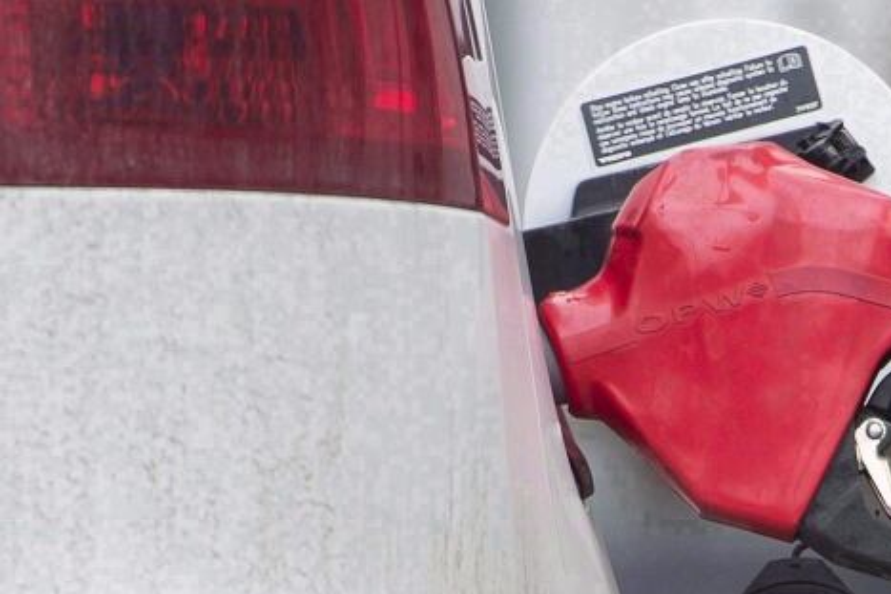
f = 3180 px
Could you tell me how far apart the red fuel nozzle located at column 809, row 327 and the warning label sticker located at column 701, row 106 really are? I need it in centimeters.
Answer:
Looks like 13.6 centimeters.
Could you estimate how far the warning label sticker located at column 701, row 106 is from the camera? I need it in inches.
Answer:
Roughly 48.0 inches from the viewpoint.
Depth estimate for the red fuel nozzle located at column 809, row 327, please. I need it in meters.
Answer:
1.124 meters from the camera.
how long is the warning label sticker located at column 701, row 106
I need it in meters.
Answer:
0.089 meters, roughly.
